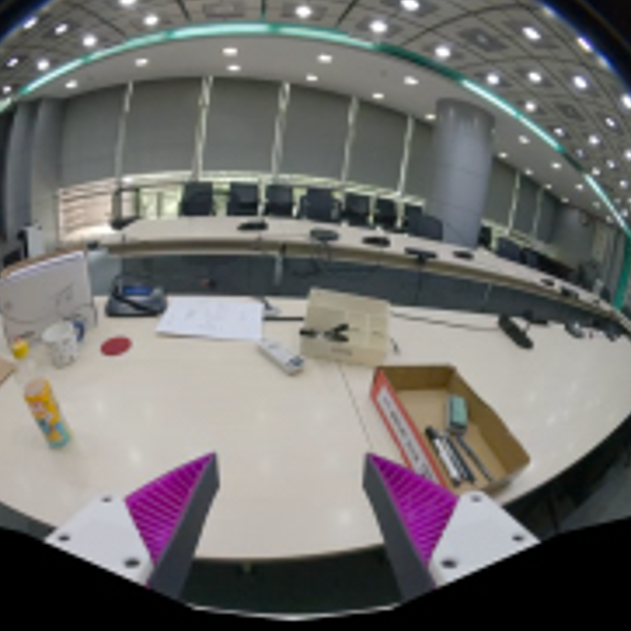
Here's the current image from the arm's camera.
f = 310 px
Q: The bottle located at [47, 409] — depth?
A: Approximately 32.9 cm
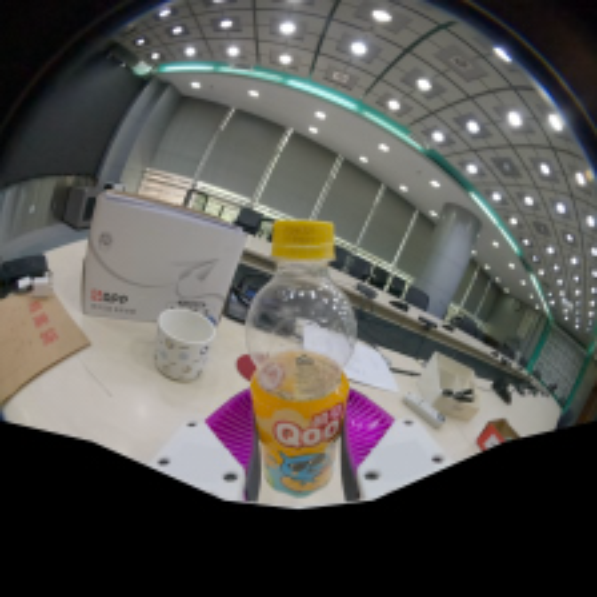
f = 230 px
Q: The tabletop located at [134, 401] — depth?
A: Approximately 22.9 cm
